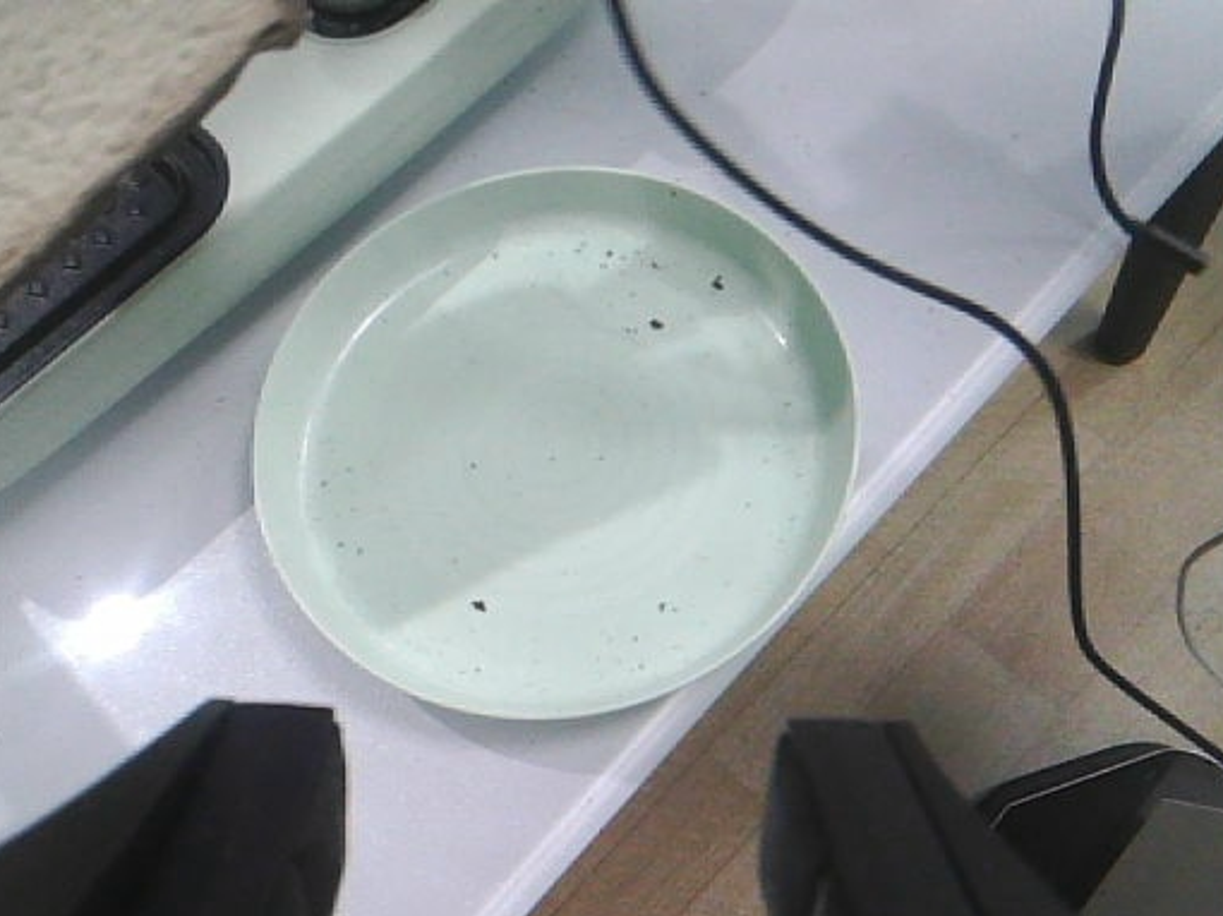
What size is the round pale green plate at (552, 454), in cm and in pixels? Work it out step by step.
Physical span ≈ 18.4 cm
Edge pixels: (255, 443), (854, 443)
Span in pixels = 854 - 255 = 599 px
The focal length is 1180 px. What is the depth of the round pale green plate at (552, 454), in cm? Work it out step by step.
Depth = focal length × physical span / span in pixels = 1180 × 18.4 / 599 = 36.2 cm
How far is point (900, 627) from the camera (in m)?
1.08
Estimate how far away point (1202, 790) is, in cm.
87.4
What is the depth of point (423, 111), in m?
0.38
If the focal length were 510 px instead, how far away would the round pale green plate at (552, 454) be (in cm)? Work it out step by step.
Depth = focal length × physical span / span in pixels = 510 × 18.4 / 599 = 15.7 cm
